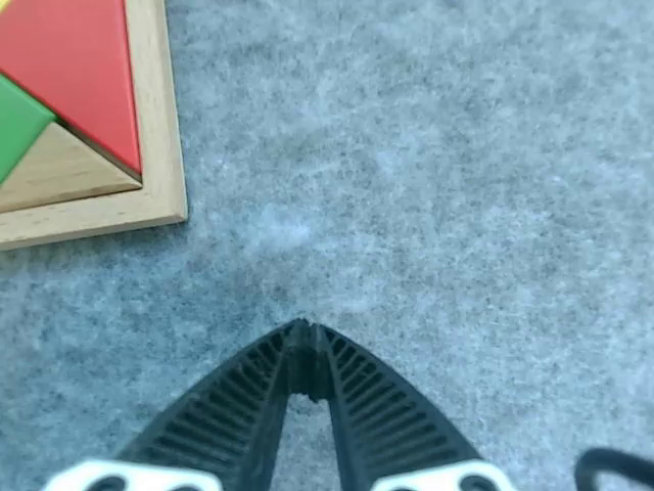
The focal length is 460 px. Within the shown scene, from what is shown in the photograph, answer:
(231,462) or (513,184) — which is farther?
(513,184)

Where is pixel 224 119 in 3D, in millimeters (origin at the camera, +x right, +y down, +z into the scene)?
(-36, -40, 145)

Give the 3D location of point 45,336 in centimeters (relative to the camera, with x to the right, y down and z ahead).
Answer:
(-8.7, 2.7, 13.7)

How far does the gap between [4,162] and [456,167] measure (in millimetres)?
135

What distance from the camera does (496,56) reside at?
0.145 meters

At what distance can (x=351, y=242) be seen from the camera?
13.8 centimetres

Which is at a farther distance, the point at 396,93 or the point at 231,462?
the point at 396,93

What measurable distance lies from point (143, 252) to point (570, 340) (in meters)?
0.128

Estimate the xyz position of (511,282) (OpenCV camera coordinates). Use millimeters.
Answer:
(51, 11, 135)

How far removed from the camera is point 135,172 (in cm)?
13.5

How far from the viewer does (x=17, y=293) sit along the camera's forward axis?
0.458 feet

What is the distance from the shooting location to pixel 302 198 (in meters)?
0.141

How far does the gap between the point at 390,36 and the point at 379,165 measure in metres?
0.043

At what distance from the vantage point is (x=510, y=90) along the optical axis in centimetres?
14.3

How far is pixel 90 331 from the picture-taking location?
0.450ft

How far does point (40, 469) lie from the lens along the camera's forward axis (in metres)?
0.132

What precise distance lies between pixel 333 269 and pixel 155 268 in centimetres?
5.4

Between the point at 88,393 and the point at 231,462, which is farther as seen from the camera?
the point at 88,393

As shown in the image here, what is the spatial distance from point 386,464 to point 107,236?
0.107 metres

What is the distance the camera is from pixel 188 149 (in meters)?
0.144

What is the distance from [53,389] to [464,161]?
0.140m
